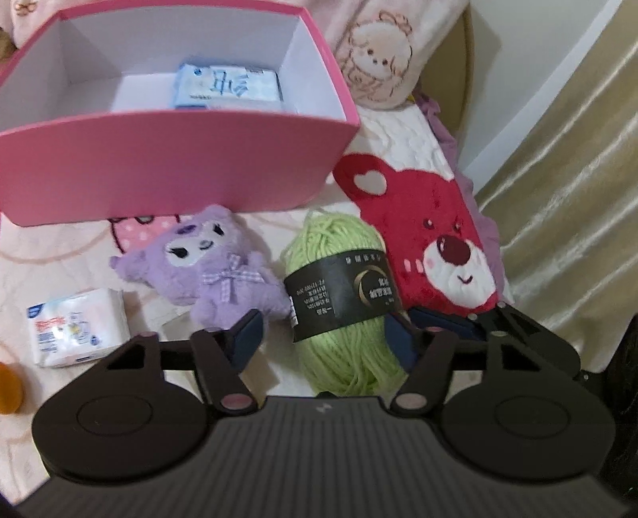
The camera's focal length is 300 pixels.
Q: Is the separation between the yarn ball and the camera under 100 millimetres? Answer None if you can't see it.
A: No.
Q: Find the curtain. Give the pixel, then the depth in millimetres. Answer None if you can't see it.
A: x=566, y=167, 441 millimetres
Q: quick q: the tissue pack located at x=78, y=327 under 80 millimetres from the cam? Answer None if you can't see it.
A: No.
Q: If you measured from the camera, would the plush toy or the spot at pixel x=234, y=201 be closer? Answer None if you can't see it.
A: The plush toy.
